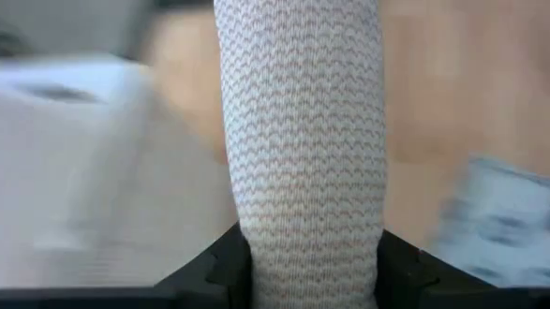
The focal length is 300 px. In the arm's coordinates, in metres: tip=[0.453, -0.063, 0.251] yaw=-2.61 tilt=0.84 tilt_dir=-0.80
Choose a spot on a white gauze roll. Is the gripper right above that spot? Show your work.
White gauze roll: at (300, 149)
Spot straight below the gripper: (304, 224)
Offset right in the image ~ 0.008 m
Offset up in the image ~ 0.006 m
Image right, in the arm's axes = (cos(yaw), sin(yaw)) = (cos(-2.61), sin(-2.61)) = (-0.862, -0.507)
Image up, in the arm's axes = (-sin(yaw), cos(yaw)) = (0.507, -0.862)
Move = offset right * image right + offset up * image up = 0.008 * (-0.862, -0.507) + 0.006 * (0.507, -0.862) = (-0.004, -0.009) m
Target = tip + move = (0.453, -0.063) + (-0.004, -0.009) = (0.449, -0.072) m
Length of the move = sqrt((-0.004)**2 + (-0.009)**2) = 0.010 m
Lined up (within 0.02 m)? 0.010 < 0.02, so yes
